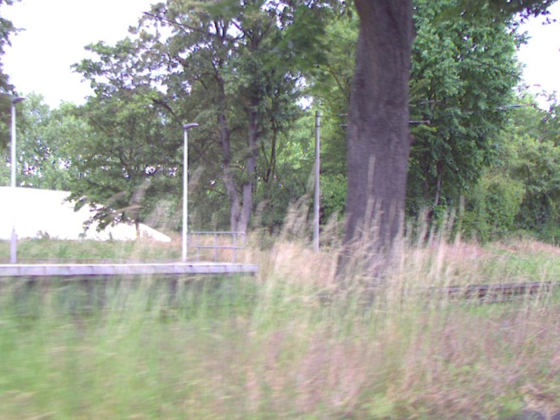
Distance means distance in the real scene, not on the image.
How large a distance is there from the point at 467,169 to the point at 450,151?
2.94 m

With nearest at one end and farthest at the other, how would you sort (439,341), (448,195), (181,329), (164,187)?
(181,329), (439,341), (164,187), (448,195)

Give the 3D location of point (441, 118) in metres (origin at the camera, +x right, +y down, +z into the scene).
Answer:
(6.86, -3.77, 30.07)

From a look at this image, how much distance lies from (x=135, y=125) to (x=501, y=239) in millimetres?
24092

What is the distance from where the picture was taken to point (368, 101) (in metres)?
6.98

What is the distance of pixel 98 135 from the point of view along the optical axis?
22.8 meters

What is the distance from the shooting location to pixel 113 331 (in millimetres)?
4215

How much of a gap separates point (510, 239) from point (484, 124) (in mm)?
11424

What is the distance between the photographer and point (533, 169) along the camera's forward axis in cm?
4408

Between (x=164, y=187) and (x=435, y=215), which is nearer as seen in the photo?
(x=164, y=187)

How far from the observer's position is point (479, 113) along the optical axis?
3070 centimetres

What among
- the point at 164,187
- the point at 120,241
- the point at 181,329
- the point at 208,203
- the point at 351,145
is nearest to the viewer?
the point at 181,329

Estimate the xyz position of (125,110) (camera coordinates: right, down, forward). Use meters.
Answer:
(-5.10, -3.14, 21.43)

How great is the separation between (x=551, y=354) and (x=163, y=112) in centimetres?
1959

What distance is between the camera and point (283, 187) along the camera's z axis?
86.7 feet

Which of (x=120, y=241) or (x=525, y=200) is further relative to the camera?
(x=525, y=200)

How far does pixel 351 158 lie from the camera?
279 inches

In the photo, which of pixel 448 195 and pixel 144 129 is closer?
pixel 144 129

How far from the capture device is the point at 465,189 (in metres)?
34.8

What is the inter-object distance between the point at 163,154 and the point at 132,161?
149 centimetres

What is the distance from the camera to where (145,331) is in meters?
4.66

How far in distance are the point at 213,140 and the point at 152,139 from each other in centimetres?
264

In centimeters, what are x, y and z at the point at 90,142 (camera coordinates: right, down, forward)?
(-651, -224, 2219)
